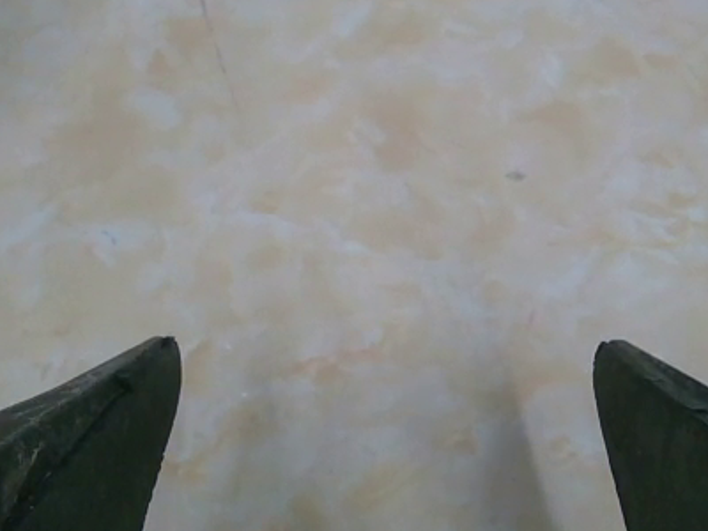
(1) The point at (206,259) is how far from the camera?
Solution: 22.6 cm
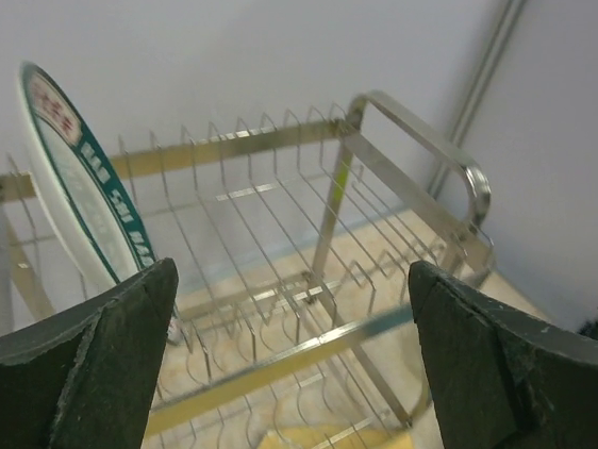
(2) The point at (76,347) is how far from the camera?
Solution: 8.1 cm
